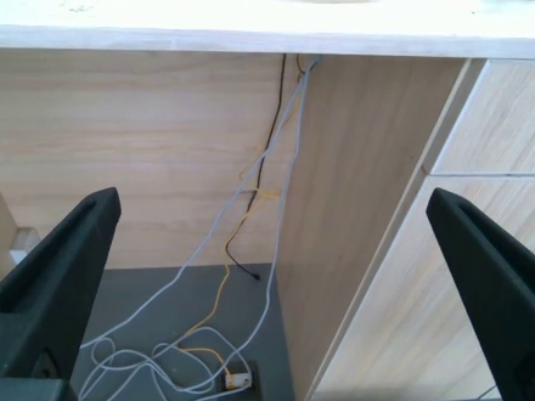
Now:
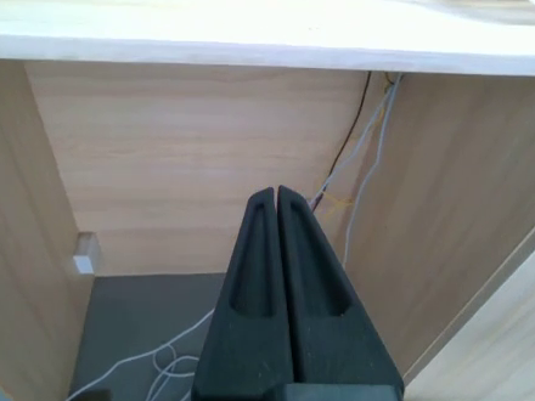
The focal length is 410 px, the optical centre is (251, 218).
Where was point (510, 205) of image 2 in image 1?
[379, 192]
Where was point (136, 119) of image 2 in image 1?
[55, 113]
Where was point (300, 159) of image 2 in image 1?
[229, 152]
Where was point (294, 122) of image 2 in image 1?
[216, 113]
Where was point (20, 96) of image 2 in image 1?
out of view
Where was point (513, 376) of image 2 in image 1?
[430, 367]
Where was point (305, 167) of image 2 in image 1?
[236, 159]
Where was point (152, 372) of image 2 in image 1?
[89, 365]
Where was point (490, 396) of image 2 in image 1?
[416, 389]
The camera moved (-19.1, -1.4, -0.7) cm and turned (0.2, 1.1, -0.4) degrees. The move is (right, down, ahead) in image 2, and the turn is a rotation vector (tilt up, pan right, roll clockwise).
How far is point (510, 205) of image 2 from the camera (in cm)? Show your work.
In image 1: (379, 192)
Lens distortion: small
Without the rotation = (379, 192) rotated by (-0.2, -1.1, 0.4) degrees = (371, 194)
Shift in x = 371 - 510 = -139 px
Pixels from centre = 371 - 251 = 120 px
Depth = (focal length * move right - pixels from centre * move ahead) / shift = (410 * (-19.1) - 120 * (-0.7)) / (-139) = (-7831 - (-84)) / (-139) = -7747 / (-139) = 55.7 cm
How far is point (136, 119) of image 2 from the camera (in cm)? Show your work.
In image 1: (55, 113)
Lens distortion: small
Without the rotation = (55, 113) rotated by (-0.2, -1.1, 0.4) degrees = (46, 112)
Shift in x = 46 - 136 = -90 px
Pixels from centre = 46 - 251 = -205 px
Depth = (focal length * move right - pixels from centre * move ahead) / shift = (410 * (-19.1) - (-205) * (-0.7)) / (-90) = (-7831 - 143.5) / (-90) = -7974.5 / (-90) = 88.6 cm
